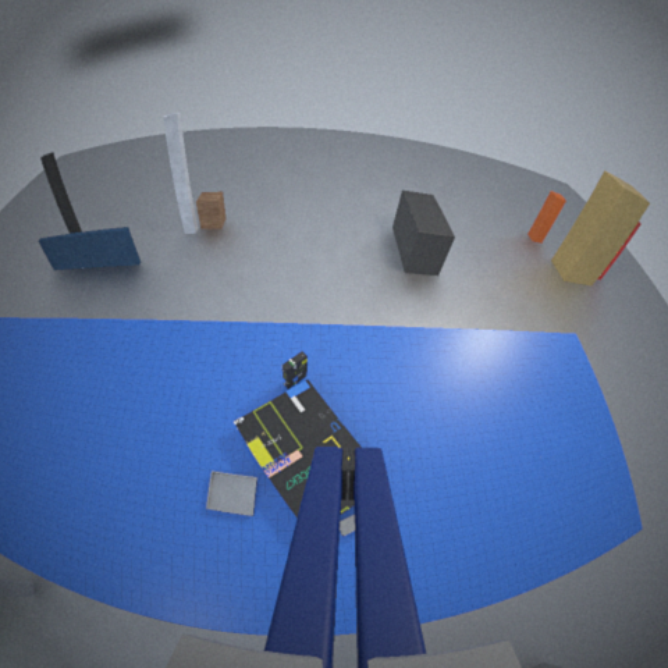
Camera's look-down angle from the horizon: 53°
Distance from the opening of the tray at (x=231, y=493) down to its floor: 9 mm
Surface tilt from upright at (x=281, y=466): 90°
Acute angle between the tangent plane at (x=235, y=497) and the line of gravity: 90°
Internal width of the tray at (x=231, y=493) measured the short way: 52 mm
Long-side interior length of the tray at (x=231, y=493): 63 mm
